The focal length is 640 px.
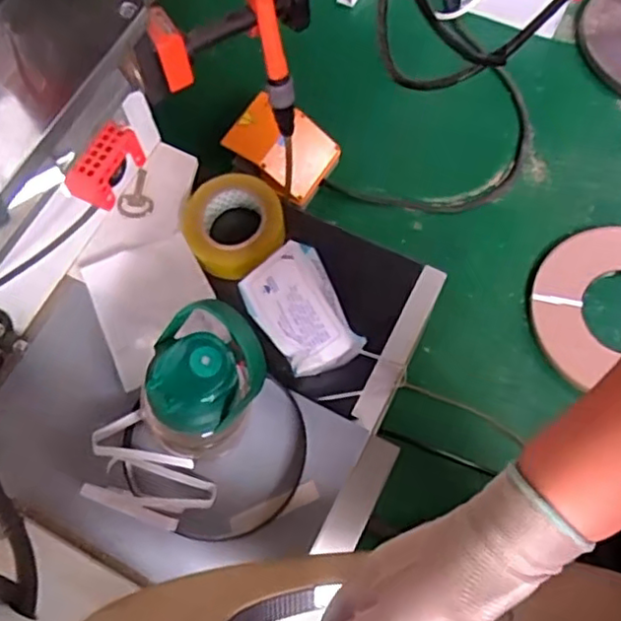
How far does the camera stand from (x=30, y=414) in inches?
29.65

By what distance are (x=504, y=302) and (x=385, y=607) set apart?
1.283m

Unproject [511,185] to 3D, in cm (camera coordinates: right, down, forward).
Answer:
(51.1, -31.8, 165.0)

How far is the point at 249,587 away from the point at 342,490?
170mm

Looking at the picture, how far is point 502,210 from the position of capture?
162.4cm

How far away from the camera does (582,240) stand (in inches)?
59.89

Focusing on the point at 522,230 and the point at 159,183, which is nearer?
the point at 159,183

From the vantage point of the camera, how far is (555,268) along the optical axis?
1.497m

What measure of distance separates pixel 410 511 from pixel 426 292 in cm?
59.6

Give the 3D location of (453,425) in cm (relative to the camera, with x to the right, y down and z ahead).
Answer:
(30.3, 24.3, 136.6)

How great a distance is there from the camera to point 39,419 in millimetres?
753

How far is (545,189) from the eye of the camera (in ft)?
5.432

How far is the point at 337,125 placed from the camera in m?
1.672

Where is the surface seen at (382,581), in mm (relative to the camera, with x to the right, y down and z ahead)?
(39, 147, 349)

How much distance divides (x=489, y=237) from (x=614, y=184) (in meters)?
0.395

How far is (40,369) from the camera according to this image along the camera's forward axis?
0.774 metres

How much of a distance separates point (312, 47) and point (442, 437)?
960 millimetres

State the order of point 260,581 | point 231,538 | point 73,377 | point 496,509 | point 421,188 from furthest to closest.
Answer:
1. point 421,188
2. point 73,377
3. point 231,538
4. point 260,581
5. point 496,509

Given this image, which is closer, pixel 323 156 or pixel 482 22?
pixel 323 156

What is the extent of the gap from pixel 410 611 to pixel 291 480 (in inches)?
15.55

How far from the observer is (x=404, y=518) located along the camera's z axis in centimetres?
123.4

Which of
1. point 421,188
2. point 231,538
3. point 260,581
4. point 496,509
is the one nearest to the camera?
point 496,509

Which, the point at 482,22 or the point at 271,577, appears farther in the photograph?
the point at 482,22
